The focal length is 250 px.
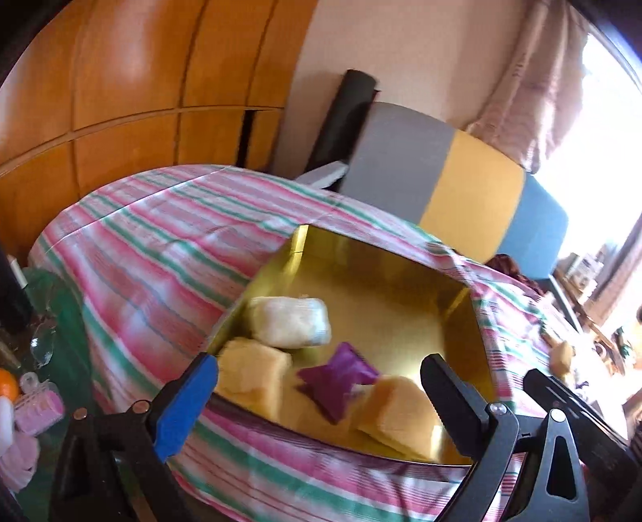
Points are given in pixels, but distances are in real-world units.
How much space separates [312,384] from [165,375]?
135 mm

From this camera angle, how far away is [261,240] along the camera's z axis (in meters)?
0.387

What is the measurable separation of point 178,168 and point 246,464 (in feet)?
2.275

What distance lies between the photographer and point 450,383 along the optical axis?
78 millimetres

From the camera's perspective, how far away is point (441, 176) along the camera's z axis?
2.952 ft

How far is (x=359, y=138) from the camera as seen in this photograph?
0.969 m

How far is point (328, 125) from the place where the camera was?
1.039m

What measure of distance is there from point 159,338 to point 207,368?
160 mm

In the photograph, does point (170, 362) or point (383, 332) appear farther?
point (383, 332)

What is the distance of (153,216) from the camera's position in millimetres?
367

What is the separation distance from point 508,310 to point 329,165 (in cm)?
80.8

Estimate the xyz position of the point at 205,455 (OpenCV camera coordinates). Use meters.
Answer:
(-0.091, 0.149, 0.133)

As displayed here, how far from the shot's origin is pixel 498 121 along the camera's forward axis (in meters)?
0.805

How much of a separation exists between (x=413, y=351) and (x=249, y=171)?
22.76 inches

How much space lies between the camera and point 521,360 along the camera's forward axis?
303 millimetres

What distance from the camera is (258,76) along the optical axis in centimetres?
86.1

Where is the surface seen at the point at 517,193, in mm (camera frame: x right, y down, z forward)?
(854, -319, 804)

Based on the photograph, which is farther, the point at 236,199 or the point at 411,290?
the point at 236,199

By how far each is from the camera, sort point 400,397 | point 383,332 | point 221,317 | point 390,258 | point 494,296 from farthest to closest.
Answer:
point 494,296
point 390,258
point 383,332
point 221,317
point 400,397

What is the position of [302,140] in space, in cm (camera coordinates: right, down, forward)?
(-10.3, -68.6, 129.0)

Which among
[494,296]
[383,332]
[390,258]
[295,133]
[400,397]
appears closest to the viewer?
[400,397]

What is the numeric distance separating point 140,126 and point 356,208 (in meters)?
0.664

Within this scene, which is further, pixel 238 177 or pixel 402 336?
pixel 238 177
